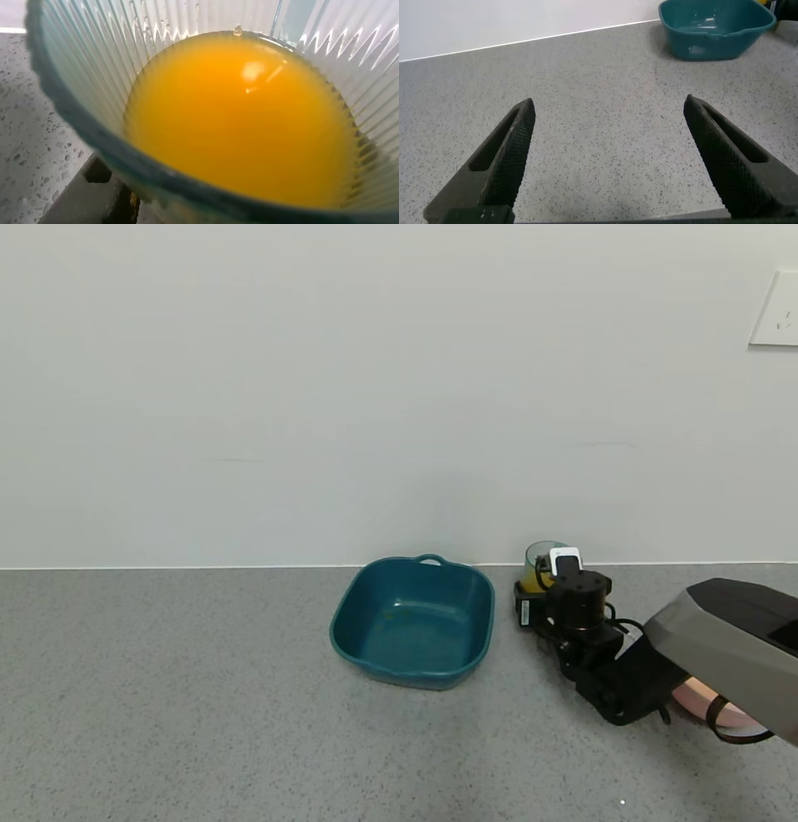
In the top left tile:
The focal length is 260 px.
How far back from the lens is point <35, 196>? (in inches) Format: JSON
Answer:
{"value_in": 5.1}
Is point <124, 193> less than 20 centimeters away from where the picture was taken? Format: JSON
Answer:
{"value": true}
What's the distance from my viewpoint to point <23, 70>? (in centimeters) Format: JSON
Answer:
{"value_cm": 17.8}
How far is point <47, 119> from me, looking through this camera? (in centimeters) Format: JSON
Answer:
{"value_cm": 15.5}
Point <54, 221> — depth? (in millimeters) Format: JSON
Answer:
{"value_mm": 65}
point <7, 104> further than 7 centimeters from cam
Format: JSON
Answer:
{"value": true}
